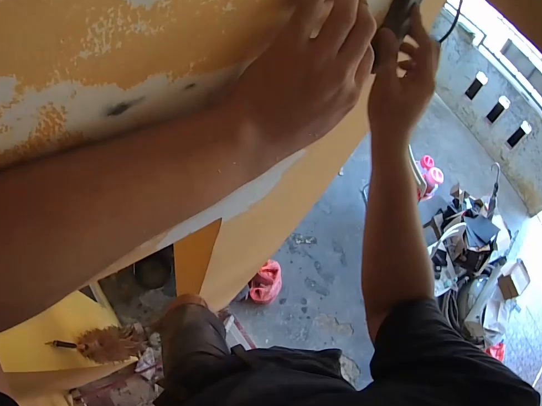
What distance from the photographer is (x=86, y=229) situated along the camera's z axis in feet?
0.494

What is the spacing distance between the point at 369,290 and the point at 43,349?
2.210ft

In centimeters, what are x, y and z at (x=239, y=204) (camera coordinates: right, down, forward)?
(-4.4, 0.1, 47.1)

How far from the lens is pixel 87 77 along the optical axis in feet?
0.461

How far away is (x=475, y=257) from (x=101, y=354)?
106.02 inches

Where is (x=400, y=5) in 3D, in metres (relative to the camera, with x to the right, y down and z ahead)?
(0.137, -0.181, 0.274)

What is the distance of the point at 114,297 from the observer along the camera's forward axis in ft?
8.104

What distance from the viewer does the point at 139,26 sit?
136 mm

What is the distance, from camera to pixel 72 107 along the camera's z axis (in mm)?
148

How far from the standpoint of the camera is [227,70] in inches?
8.27

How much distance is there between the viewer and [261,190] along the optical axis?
48.0 centimetres

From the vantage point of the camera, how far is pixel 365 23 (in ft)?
0.664

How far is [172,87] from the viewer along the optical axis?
0.190 metres

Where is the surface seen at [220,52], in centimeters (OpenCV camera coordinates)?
(-2.9, -9.1, 19.0)
